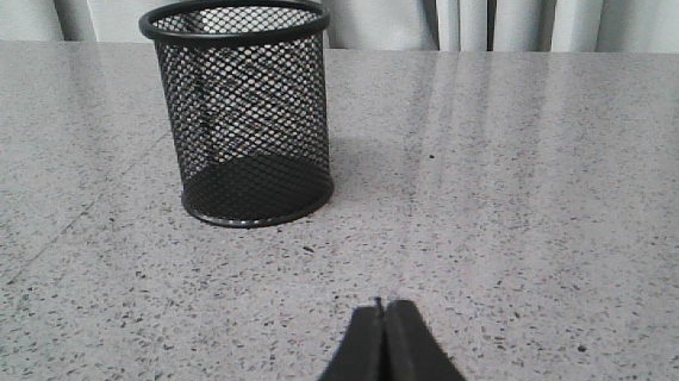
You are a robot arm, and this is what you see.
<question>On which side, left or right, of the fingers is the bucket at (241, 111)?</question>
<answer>Measured against the claw, the bucket at (241, 111) lies left.</answer>
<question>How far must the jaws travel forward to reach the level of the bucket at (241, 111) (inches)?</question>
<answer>The forward distance from the fingertips along the approach axis to the bucket at (241, 111) is 6.4 inches.</answer>
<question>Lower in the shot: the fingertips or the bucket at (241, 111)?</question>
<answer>In the shot, the fingertips appear lower than the bucket at (241, 111).</answer>
